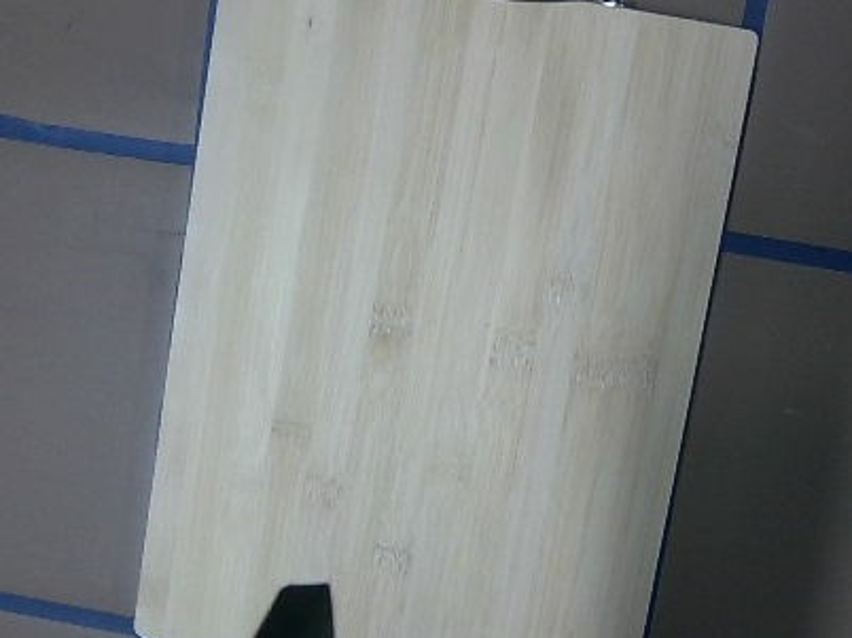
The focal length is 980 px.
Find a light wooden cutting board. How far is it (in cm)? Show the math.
Pixel: (460, 204)
Edges: (178, 290), (692, 381)
Span in pixels = sqrt((692 - 178)**2 + (381 - 290)**2) = 522 px
Physical span ~ 24.4 cm
Depth = focal length * physical span / span in pixels = 980 * 24.4 / 522 = 45.8 cm
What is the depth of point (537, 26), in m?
0.44
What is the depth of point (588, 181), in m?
0.45
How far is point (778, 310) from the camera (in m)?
0.46
